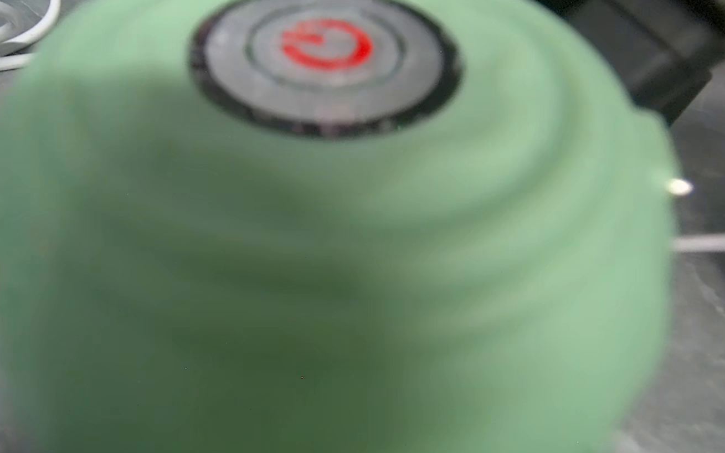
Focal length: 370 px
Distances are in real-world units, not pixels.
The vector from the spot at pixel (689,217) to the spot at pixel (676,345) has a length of 0.069 m.
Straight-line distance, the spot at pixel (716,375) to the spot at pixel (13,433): 0.233 m.
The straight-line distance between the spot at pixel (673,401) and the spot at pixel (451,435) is 0.111 m.
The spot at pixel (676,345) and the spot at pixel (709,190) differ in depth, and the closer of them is the spot at pixel (676,345).
